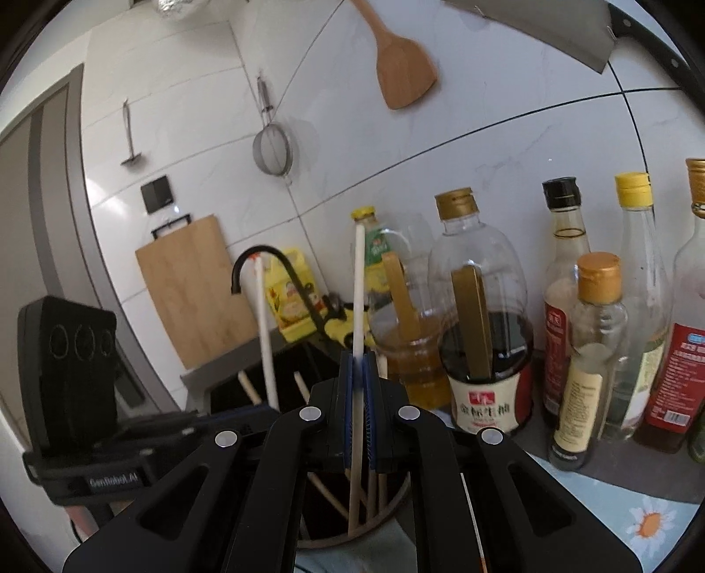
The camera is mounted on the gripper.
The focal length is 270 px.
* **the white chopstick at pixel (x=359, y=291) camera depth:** 14.4 centimetres
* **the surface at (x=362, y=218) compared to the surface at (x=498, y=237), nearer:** The surface at (x=498, y=237)
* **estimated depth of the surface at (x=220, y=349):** 68.8 centimetres
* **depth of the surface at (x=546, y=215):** 21.2 centimetres
